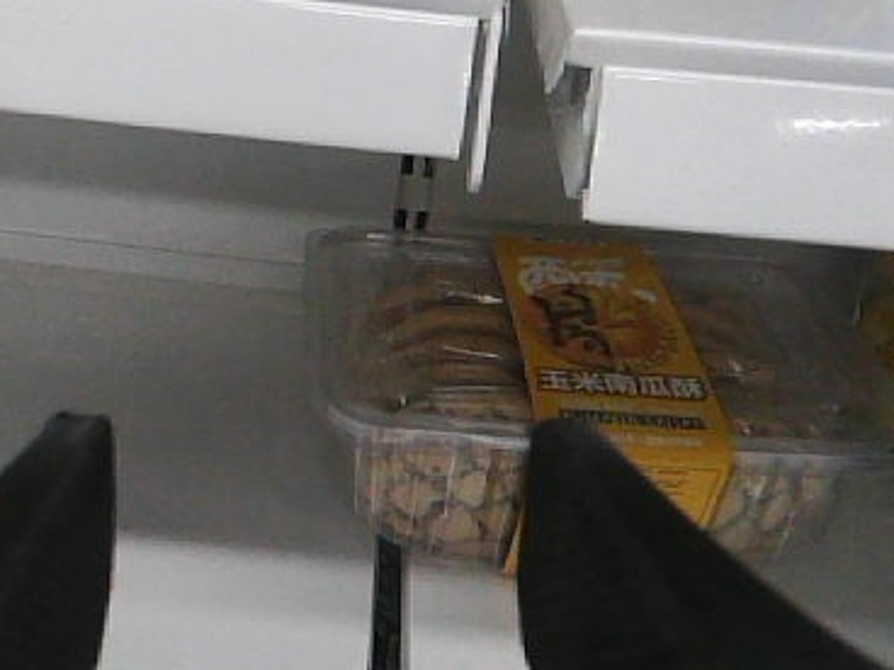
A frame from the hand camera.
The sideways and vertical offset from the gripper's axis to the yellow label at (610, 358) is 12 centimetres to the right and 16 centimetres down.
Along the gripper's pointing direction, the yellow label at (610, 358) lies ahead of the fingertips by 32 centimetres.
